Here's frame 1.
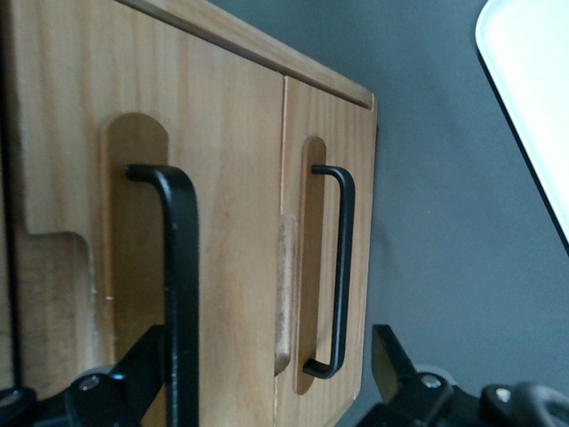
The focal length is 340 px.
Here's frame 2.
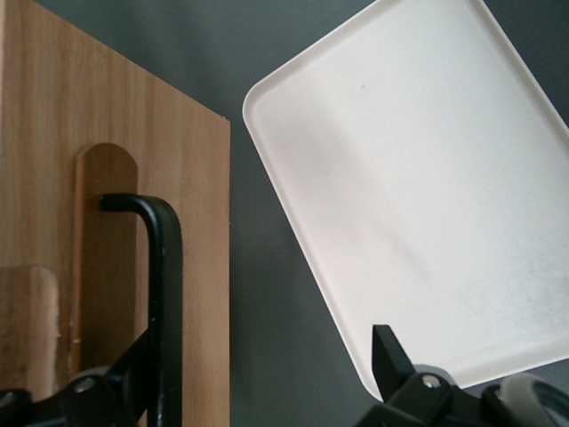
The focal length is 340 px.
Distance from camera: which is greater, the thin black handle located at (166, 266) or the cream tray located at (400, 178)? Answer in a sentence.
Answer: The cream tray sits farther back.
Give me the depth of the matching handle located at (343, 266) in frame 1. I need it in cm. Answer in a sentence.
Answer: I'd say 25.8 cm.
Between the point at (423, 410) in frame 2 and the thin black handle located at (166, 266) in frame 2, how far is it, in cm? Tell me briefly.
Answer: 9.6 cm
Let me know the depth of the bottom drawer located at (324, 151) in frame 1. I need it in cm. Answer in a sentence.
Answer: It's about 27.8 cm away.
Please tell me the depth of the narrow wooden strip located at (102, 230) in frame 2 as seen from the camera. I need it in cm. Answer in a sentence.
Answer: I'd say 14.6 cm.
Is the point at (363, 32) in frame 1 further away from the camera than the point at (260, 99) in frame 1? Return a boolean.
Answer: true
